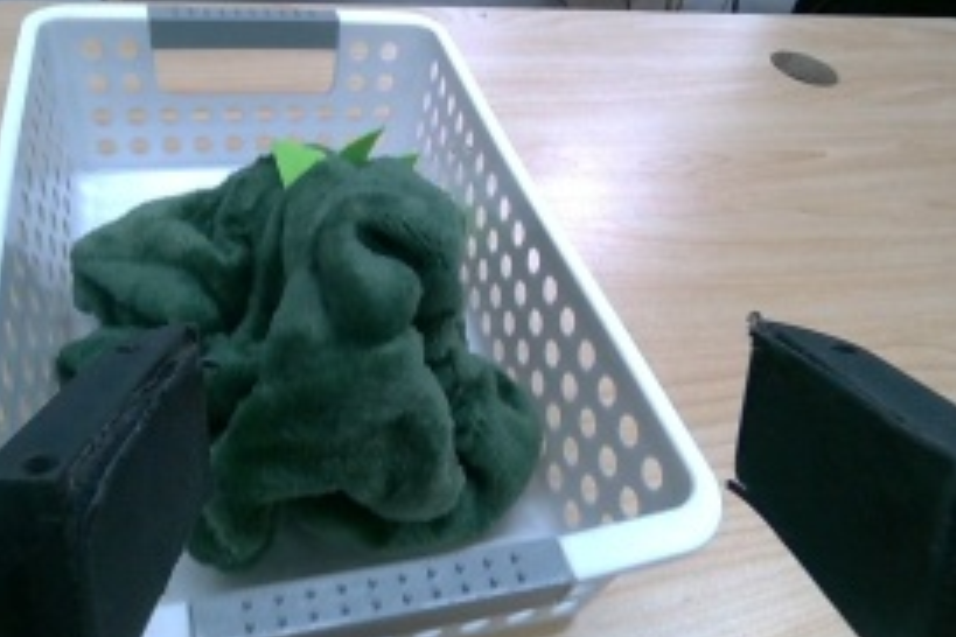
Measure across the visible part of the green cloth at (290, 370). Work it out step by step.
True size ≈ 12.3 cm
Endpoints: (222, 188), (356, 545)
Size in pixels = √((356 − 222)² + (545 − 188)²) = 381 px
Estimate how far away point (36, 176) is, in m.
0.260
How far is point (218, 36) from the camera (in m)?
0.320
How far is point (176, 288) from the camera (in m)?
0.242
